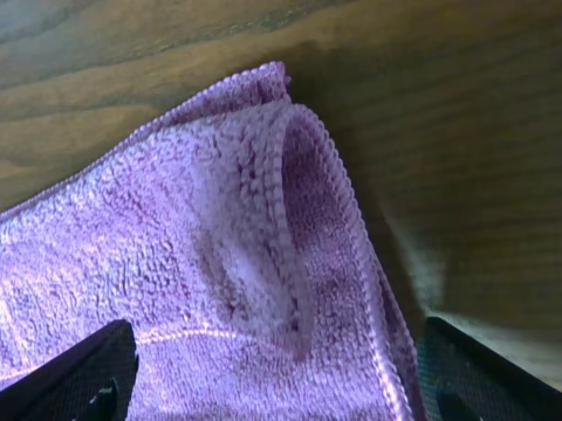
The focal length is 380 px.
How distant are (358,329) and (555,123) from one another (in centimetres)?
6.9

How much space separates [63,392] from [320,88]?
0.306ft

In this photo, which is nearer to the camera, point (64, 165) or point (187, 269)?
point (187, 269)

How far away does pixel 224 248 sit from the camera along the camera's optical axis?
4.02 inches

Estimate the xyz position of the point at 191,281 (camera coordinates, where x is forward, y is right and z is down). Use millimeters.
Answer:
(117, -28, 22)

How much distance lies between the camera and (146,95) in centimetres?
13.0

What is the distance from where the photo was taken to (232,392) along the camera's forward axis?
0.129m

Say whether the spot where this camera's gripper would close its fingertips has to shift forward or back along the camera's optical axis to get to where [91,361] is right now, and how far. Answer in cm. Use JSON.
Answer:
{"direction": "back", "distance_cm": 1.9}

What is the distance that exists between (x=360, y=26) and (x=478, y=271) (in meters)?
0.072

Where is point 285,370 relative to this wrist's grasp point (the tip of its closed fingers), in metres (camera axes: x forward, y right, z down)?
(0.023, 0.004, 0.015)

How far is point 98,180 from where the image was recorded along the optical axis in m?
0.117

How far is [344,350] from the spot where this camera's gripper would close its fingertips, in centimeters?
2.5

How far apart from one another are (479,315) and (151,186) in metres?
0.098

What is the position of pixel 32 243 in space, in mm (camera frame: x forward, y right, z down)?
(142, -95, 13)

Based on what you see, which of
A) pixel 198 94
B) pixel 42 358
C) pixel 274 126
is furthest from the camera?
pixel 42 358

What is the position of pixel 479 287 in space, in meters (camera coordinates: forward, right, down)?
(0.101, 0.052, 0.020)

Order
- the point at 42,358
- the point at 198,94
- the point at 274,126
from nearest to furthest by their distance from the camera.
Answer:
the point at 274,126
the point at 198,94
the point at 42,358

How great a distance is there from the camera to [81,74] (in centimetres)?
14.0

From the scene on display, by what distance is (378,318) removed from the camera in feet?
0.337

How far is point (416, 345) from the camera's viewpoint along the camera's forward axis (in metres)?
0.110

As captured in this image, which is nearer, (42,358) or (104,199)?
(104,199)

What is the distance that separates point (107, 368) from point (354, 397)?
0.068 meters

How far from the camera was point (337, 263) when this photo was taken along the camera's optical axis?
0.105 m

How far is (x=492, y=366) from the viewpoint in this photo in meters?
0.069

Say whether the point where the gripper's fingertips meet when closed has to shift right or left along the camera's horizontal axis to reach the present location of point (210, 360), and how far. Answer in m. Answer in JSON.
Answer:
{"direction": "left", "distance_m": 0.022}

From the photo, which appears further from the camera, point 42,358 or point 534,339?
point 42,358

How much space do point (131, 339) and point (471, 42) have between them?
0.111 metres
